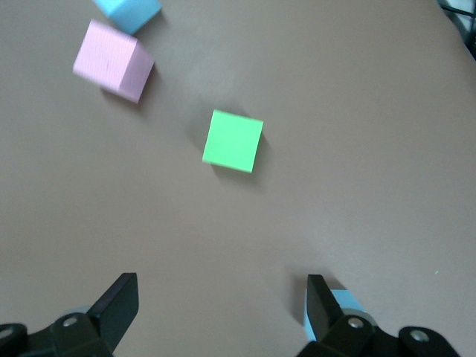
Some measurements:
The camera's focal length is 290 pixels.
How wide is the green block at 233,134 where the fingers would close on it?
2.3 in.
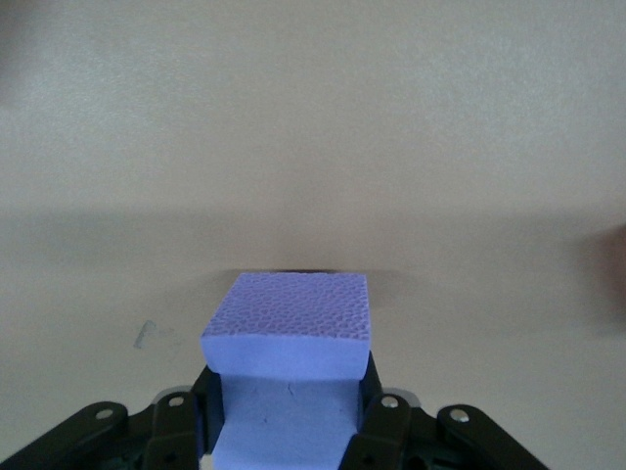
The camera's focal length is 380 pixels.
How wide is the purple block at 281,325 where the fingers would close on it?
2.2 in.
